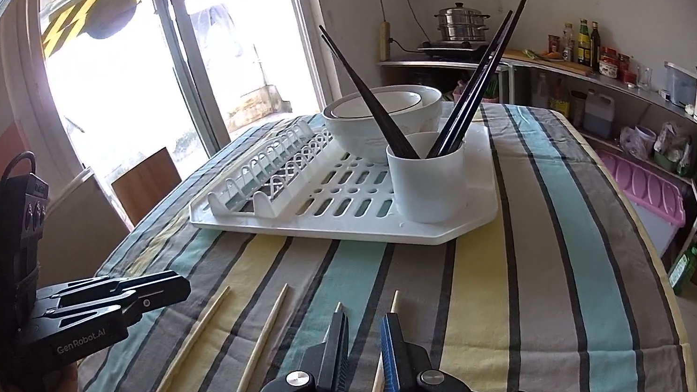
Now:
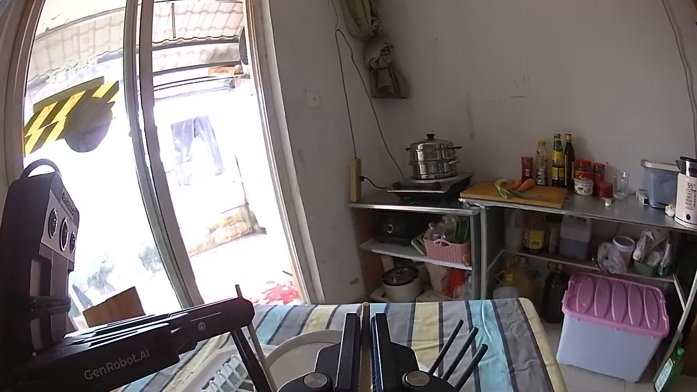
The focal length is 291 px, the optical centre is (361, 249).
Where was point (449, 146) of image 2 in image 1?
[478, 14]
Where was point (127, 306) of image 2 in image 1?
[159, 170]
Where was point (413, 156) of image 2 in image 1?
[442, 20]
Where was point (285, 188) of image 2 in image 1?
[316, 50]
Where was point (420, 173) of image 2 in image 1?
[449, 35]
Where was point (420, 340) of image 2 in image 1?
hidden
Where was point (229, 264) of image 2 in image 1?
hidden
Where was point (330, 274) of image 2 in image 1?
hidden
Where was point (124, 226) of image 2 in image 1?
[153, 94]
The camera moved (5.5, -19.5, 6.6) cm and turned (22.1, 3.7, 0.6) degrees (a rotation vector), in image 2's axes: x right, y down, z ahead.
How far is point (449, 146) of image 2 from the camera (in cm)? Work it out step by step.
Same point in image 1: (478, 14)
Lens distortion: too large to triangulate
Depth: about 129.9 cm
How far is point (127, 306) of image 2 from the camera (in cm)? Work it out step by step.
Same point in image 1: (159, 170)
Lens distortion: too large to triangulate
Depth: about 87.4 cm
